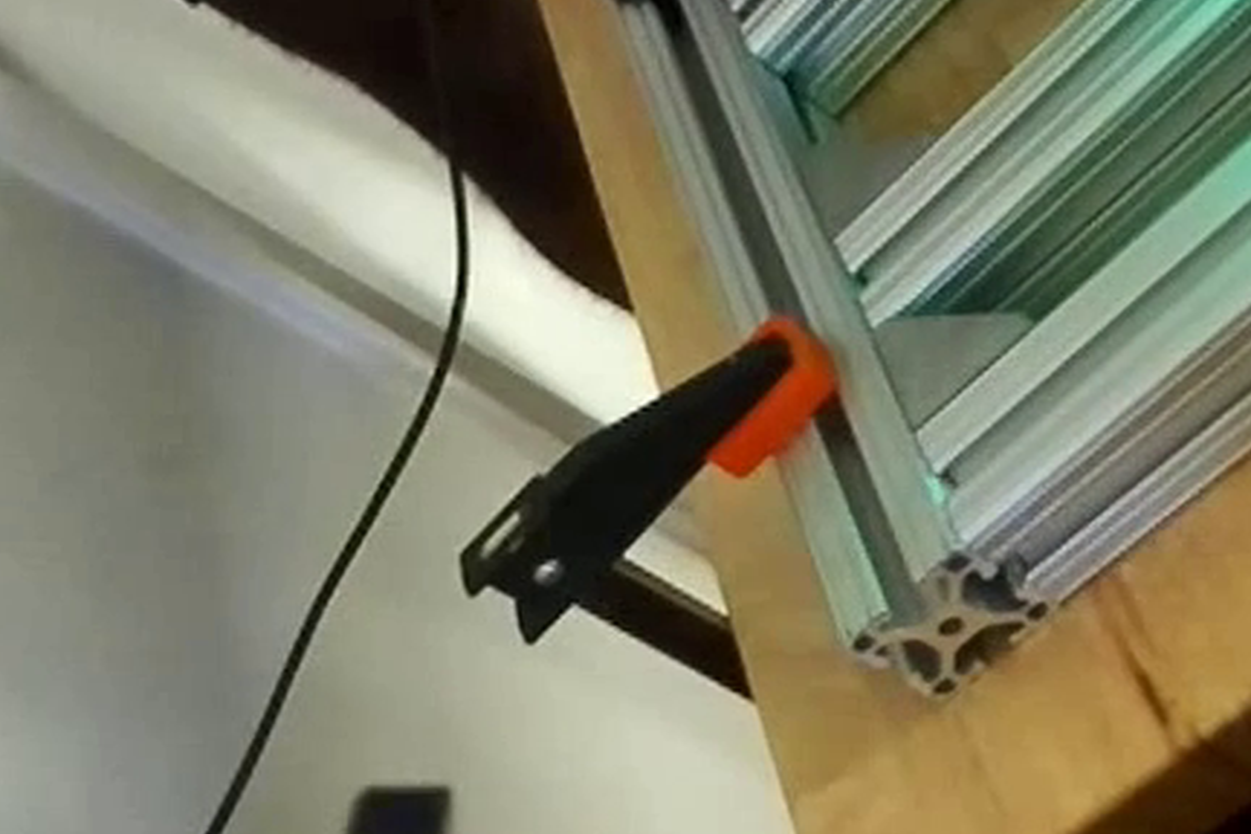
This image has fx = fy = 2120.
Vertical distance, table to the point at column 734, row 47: 3.0 cm
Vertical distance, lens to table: 36.6 cm
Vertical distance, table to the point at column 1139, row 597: 0.0 cm
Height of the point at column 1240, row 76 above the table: 3.0 cm
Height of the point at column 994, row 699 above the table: 0.0 cm
